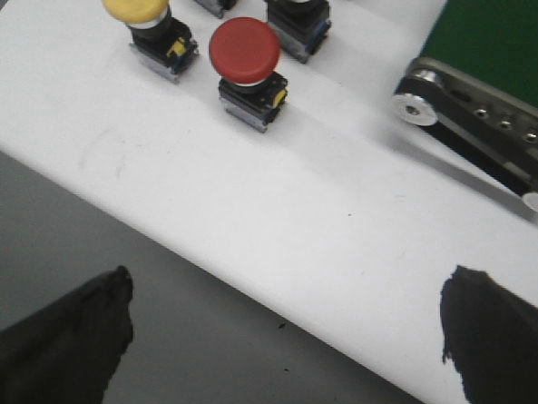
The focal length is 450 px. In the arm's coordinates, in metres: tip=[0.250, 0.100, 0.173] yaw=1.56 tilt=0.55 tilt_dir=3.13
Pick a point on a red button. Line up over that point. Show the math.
Red button: at (245, 45)
Where the gripper would land: (282, 304)
Gap right in the picture ≈ -0.024 m
Gap up in the picture ≈ 0.136 m
Picture right, in the arm's axes = (cos(yaw), sin(yaw)) = (cos(1.56), sin(1.56)) = (0.011, 1.000)
Picture up, in the arm's axes = (-sin(yaw), cos(yaw)) = (-1.000, 0.011)
Move = gap right × picture right + gap up × picture up = -0.024 × (0.011, 1.000) + 0.136 × (-1.000, 0.011) = (-0.136, -0.023) m
Goal = tip + move = (0.250, 0.100) + (-0.136, -0.023) = (0.114, 0.077) m
Length of the move = √((-0.136)² + (-0.023)²) = 0.138 m
Lined up already (within 0.02 m)? 0.138 ≥ 0.02, so no
